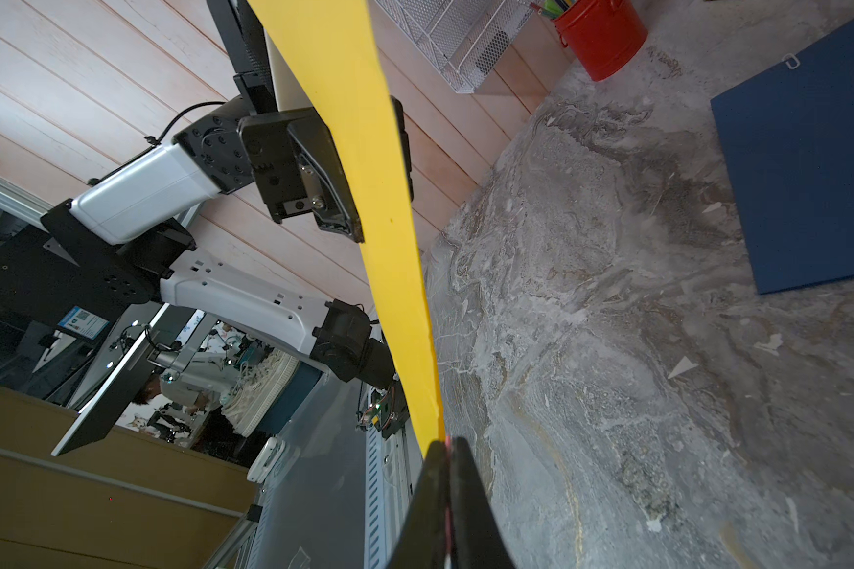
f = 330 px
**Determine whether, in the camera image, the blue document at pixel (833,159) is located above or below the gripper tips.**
The blue document at pixel (833,159) appears above the gripper tips in the camera image.

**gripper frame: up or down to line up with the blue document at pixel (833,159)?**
For pointing at the blue document at pixel (833,159), the required vertical shift in the gripper's frame is up.

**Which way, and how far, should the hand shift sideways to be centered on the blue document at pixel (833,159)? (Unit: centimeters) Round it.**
My estimate is 27 centimeters right.

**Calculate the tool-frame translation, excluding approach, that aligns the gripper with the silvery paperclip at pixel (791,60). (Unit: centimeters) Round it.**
The gripper should go 30 centimeters right and 11 centimeters up.

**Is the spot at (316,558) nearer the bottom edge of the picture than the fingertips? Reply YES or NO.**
YES.

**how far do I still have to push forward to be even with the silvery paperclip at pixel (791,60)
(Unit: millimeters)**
About 277 millimeters.

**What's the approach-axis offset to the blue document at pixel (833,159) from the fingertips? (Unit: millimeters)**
About 185 millimeters along the axis.

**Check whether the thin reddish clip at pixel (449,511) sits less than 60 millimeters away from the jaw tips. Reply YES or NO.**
YES.

